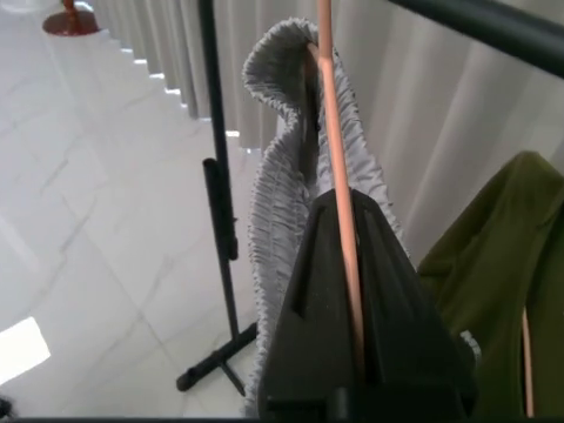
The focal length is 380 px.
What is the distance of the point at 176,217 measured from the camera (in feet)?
5.23

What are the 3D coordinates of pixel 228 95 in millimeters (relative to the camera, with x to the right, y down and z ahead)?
(-247, -545, 1805)

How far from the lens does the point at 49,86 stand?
7.207 feet

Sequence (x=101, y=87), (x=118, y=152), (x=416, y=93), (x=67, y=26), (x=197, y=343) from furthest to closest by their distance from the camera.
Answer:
(x=67, y=26) → (x=101, y=87) → (x=118, y=152) → (x=197, y=343) → (x=416, y=93)

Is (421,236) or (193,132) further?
(193,132)

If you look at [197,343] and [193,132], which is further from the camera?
[193,132]

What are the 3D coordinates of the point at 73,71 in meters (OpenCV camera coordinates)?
(-1.228, -0.832, 2.321)

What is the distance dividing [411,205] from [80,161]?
147.5 cm

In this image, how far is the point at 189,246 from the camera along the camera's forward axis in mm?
1498

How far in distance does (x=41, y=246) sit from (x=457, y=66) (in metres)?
1.52

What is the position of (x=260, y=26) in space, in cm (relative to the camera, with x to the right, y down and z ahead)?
(-7.7, -68.0, 139.5)

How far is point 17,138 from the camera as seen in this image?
6.163 feet

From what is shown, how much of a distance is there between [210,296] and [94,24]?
2.33 m

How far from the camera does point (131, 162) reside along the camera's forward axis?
1806 mm

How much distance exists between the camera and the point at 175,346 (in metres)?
1.23

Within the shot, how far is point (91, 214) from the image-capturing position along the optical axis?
158.3cm

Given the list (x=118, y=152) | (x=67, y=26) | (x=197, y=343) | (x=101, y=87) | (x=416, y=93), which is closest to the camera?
(x=416, y=93)

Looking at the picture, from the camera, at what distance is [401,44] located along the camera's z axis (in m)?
0.99

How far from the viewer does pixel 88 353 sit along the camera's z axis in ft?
3.94

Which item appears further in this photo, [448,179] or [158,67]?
[158,67]

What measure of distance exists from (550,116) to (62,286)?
59.87 inches

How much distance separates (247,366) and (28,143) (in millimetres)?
1501

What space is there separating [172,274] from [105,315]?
248 millimetres
